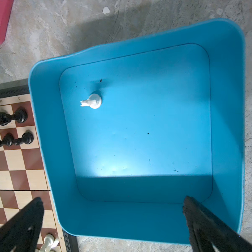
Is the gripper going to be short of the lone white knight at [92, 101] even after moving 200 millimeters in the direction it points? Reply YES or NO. NO
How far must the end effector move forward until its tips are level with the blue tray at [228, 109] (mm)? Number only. 56
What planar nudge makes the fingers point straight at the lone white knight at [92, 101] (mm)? 21 left, then 36 up
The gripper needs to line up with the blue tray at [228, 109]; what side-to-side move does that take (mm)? 105 right
